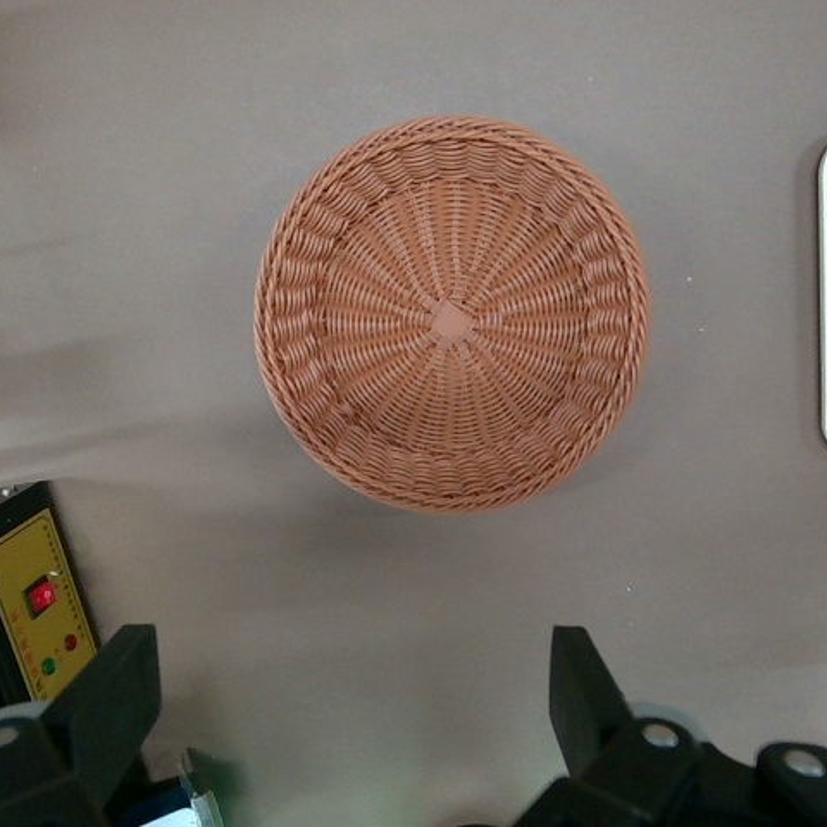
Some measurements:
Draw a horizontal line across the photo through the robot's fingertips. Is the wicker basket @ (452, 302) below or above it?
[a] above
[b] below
[a] above

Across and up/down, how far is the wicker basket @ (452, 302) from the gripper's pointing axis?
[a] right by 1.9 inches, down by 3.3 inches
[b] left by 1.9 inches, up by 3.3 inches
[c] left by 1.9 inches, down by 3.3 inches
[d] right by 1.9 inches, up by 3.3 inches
[d] right by 1.9 inches, up by 3.3 inches

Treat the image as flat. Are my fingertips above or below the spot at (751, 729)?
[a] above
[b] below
[a] above

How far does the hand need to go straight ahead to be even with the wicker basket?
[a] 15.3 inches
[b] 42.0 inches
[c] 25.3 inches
[a] 15.3 inches

